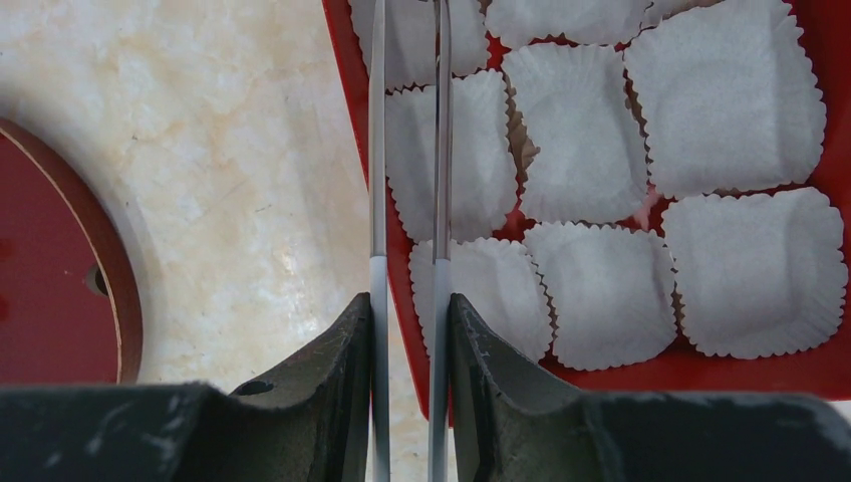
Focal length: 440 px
how much to nudge the hand left or right for the red board located at (814, 372)
(A) 176 mm right
(B) 176 mm left

A

